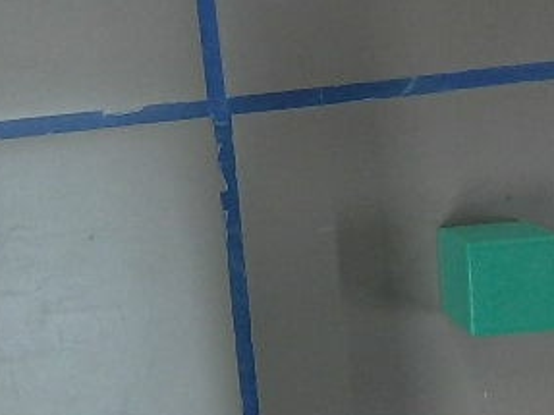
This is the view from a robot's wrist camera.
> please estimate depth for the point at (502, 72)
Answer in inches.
Roughly 19.5 in from the viewpoint.
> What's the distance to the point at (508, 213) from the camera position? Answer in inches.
Somewhere near 20.1 in.
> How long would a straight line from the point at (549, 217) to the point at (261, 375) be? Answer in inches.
Best guess: 7.1 in.
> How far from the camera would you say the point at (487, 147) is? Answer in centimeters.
Estimated at 50.2 cm.
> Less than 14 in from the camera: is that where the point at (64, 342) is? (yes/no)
No.
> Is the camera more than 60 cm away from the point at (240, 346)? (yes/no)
No.
